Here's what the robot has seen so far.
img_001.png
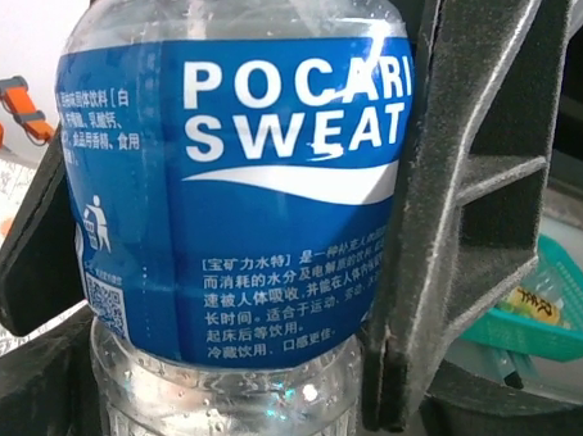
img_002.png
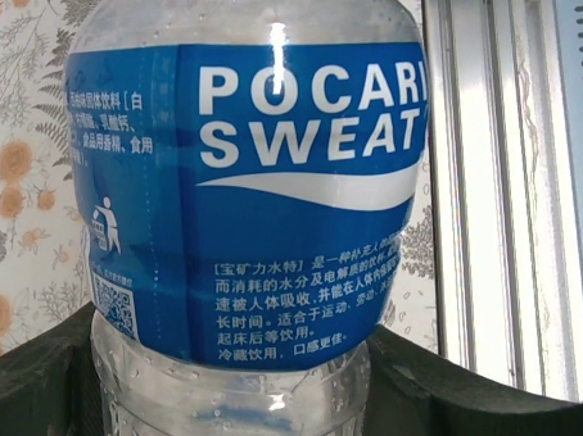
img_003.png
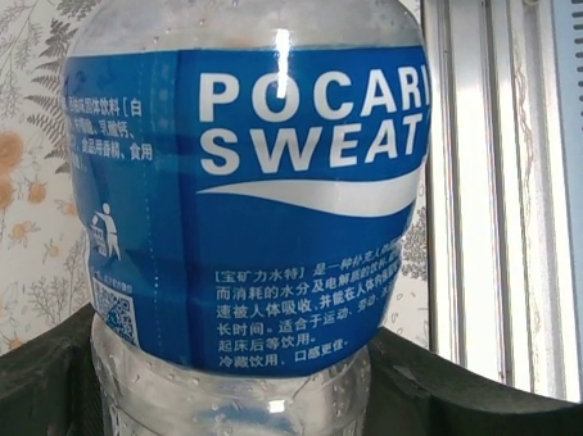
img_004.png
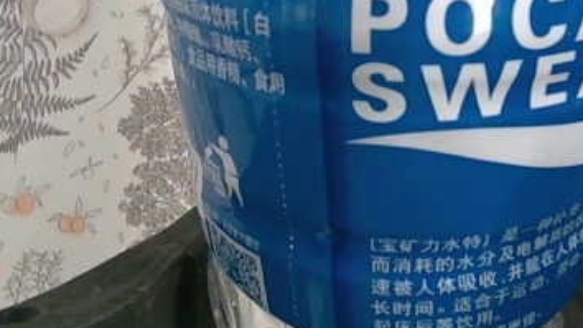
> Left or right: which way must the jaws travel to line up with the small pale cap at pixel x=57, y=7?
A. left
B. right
A
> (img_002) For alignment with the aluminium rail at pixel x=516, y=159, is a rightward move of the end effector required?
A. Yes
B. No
A
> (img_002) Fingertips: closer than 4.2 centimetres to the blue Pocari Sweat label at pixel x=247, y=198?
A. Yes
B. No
B
